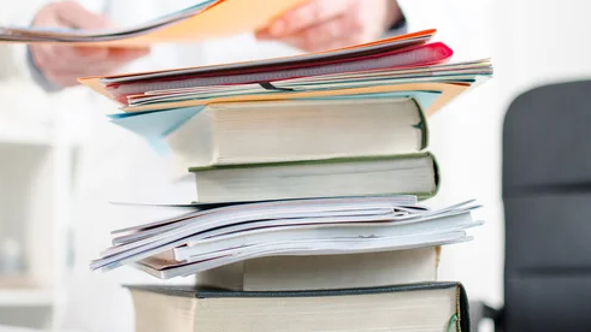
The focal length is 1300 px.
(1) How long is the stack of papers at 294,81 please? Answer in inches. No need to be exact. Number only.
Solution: 11
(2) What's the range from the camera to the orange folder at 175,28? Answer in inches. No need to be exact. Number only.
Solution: 41
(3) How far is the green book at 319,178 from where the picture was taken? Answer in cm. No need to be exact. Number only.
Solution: 87
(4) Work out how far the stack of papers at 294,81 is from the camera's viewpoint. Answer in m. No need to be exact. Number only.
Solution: 0.85
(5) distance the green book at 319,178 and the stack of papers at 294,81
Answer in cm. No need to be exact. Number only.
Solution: 7
